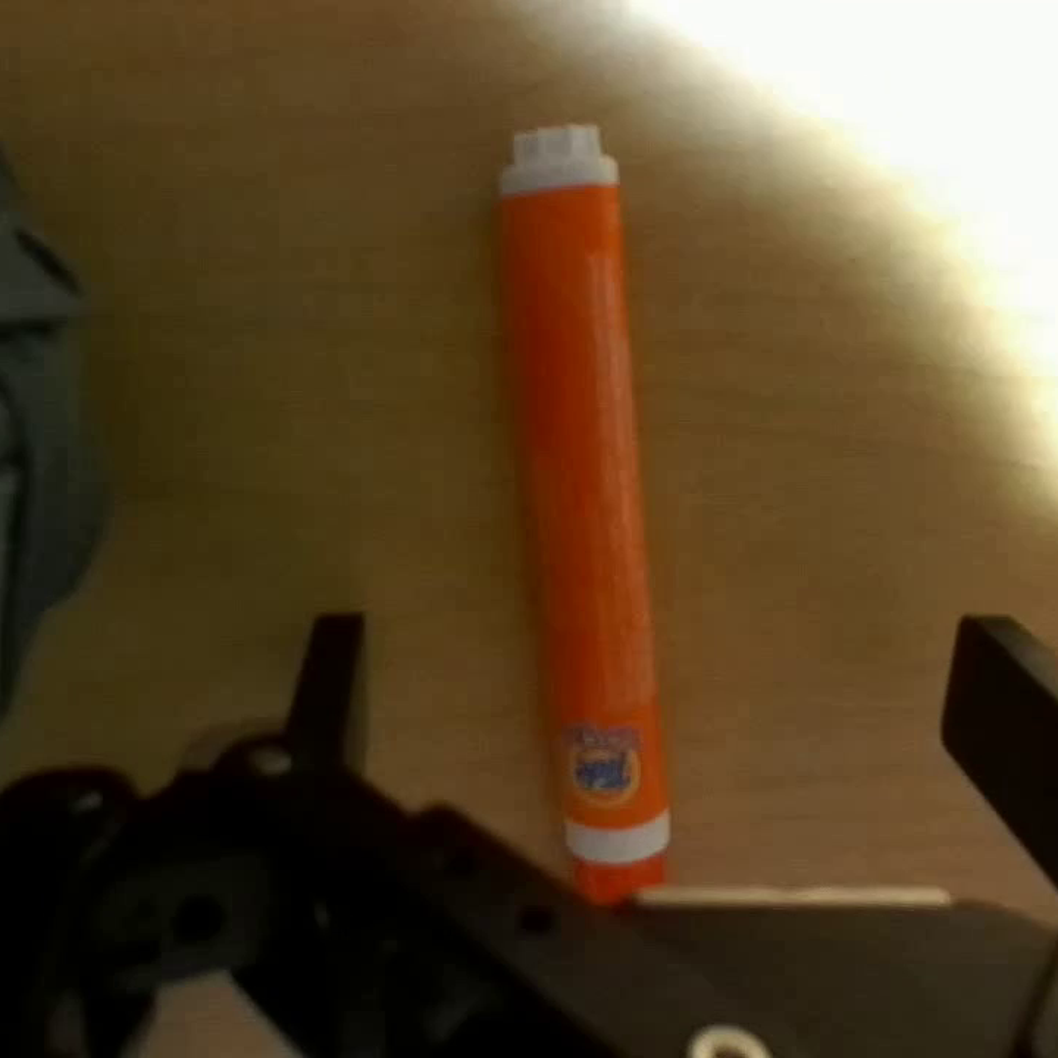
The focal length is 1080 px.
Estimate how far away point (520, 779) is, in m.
0.175
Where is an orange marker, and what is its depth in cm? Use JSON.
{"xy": [585, 487], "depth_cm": 15.4}
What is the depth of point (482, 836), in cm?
9.5
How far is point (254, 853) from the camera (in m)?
0.108
